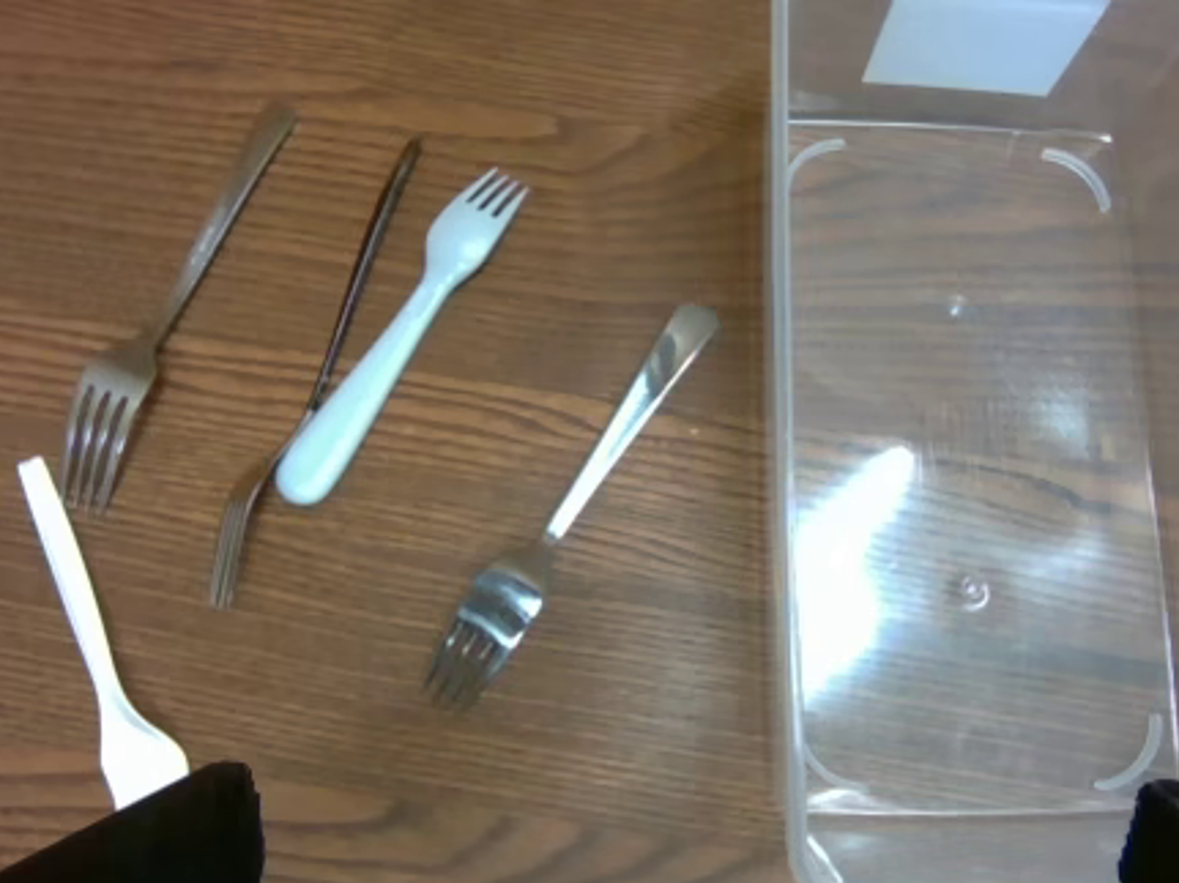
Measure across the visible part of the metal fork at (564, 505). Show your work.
True size ≈ 18.5 cm
Endpoints: (436, 704), (693, 307)
Apparent size = √((693 − 436)² + (704 − 307)²) = 473 px
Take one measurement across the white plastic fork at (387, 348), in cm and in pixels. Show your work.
True size ≈ 15.8 cm
Endpoints: (288, 499), (503, 176)
Apparent size = √((503 − 288)² + (499 − 176)²) = 388 px
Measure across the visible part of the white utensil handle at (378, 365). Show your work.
True size ≈ 10.4 cm
Endpoints: (290, 498), (437, 278)
Apparent size = √((437 − 290)² + (498 − 278)²) = 265 px
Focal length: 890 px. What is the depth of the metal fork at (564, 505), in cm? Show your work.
Depth = focal length × true size / apparent size = 890 × 18.5 / 473 = 34.8 cm
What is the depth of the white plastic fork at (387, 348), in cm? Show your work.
Depth = focal length × true size / apparent size = 890 × 15.8 / 388 = 36.2 cm
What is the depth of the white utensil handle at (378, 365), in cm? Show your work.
Depth = focal length × true size / apparent size = 890 × 10.4 / 265 = 34.9 cm
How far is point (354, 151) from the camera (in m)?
0.37
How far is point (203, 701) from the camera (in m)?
0.32
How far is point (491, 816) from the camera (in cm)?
32.2
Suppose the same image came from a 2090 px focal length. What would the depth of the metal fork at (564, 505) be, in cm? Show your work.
Depth = focal length × true size / apparent size = 2090 × 18.5 / 473 = 81.7 cm
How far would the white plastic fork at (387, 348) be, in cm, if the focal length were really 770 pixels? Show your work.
Depth = focal length × true size / apparent size = 770 × 15.8 / 388 = 31.4 cm
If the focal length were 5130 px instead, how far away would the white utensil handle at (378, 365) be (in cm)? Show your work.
Depth = focal length × true size / apparent size = 5130 × 10.4 / 265 = 201.3 cm
